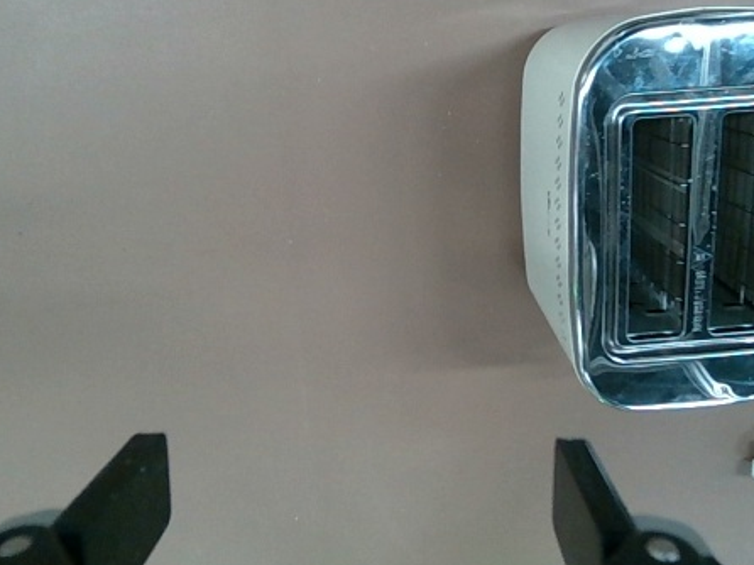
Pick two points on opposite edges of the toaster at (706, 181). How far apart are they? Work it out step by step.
Physical span ≈ 24.7 cm
Edge pixels: (702, 9), (712, 404)
Span in pixels = √((712 - 702)² + (404 - 9)²) = 395 px
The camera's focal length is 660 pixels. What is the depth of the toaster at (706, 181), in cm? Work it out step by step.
Depth = focal length · physical span / span in pixels = 660 · 24.7 / 395 = 41.3 cm
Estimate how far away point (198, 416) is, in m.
0.609
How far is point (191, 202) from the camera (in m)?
0.554
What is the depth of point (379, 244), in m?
0.571
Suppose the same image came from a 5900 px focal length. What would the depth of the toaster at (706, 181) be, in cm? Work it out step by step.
Depth = focal length · physical span / span in pixels = 5900 · 24.7 / 395 = 368.9 cm
